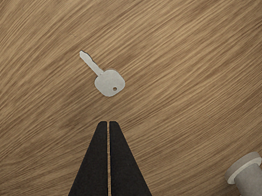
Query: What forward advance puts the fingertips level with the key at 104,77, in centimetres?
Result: ~8 centimetres.
